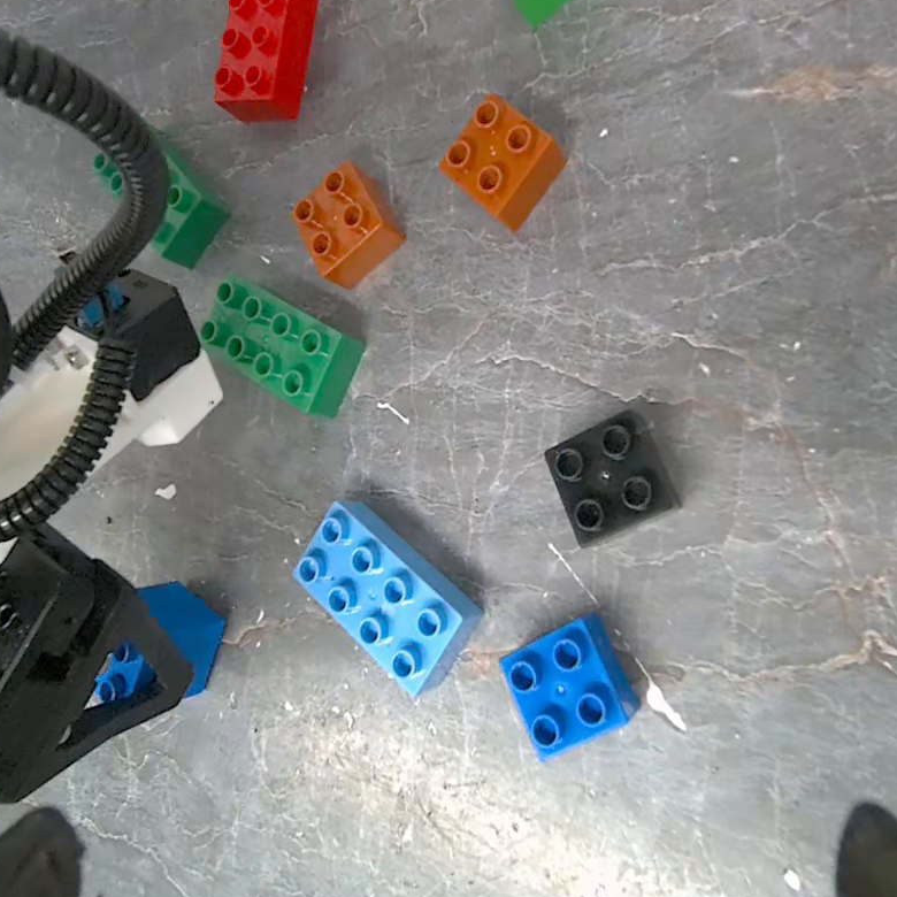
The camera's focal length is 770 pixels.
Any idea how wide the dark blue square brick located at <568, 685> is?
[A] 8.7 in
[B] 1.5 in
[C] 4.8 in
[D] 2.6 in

[B] 1.5 in

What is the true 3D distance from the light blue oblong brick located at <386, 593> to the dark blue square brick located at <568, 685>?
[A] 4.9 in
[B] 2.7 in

[B] 2.7 in

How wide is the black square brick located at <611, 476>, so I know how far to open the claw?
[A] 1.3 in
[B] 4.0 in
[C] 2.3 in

[A] 1.3 in

